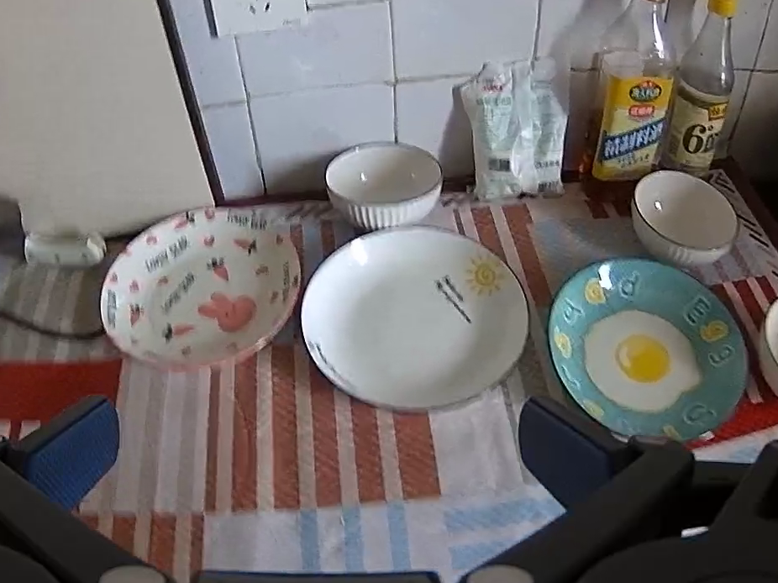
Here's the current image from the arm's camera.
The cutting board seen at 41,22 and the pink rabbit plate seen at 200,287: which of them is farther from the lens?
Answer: the pink rabbit plate
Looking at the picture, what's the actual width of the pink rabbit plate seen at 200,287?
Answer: about 7.9 inches
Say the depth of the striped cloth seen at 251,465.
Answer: about 19.5 inches
